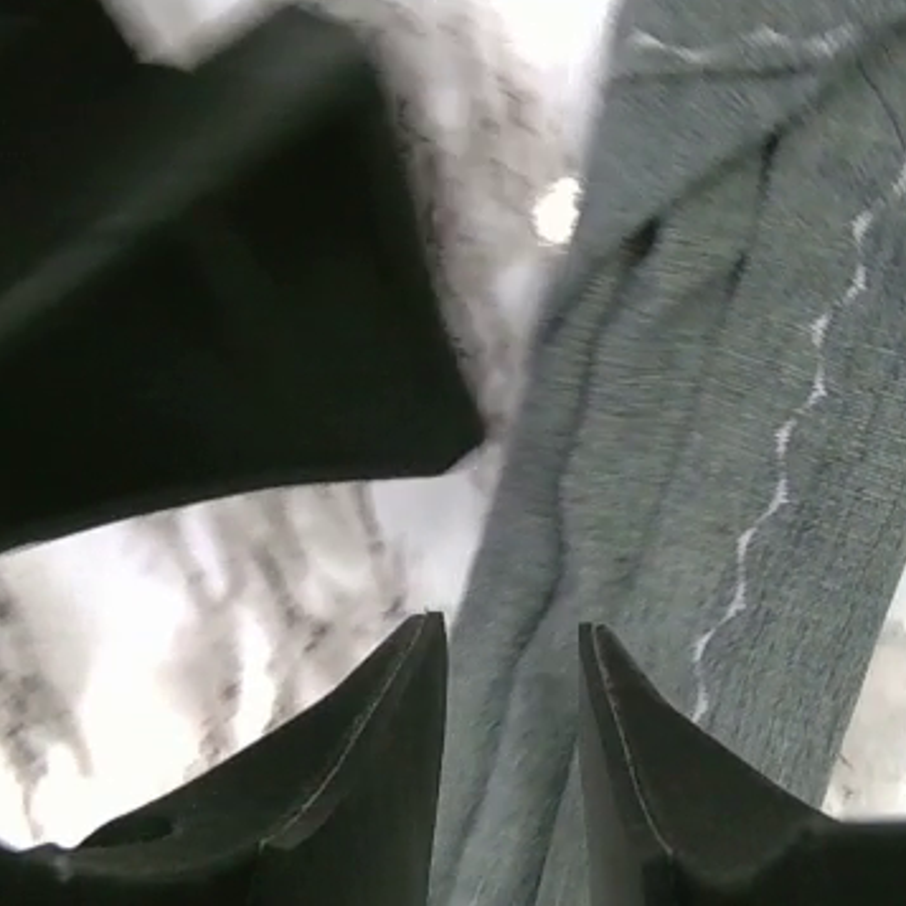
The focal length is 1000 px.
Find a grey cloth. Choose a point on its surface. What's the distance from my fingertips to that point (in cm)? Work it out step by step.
Where the fingertips would meet: pixel (502, 647), depth: about 14.9 cm
Grey cloth: pixel (846, 118), depth: about 17.7 cm
Forward = object depth - fingertip depth = 17.7 - 14.9 = 2.8 cm
Right of the fingertips: about 6.0 cm
Down from the fingertips: about -9.1 cm
Total distance = sqrt(forward^2 + right^2 + down^2) = sqrt(2.8^2 + 6.0^2 + (-9.1)^2) = 11.3 cm
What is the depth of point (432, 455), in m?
0.157
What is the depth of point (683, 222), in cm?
18.5
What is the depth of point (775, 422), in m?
0.191
